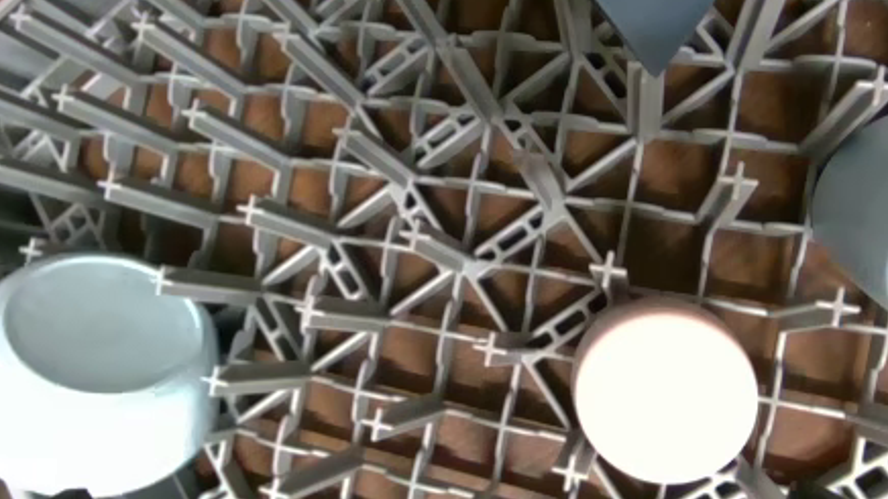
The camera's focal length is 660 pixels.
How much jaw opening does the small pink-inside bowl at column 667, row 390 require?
Close to 5.6cm.

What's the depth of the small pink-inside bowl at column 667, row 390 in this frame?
I'd say 21.3cm.

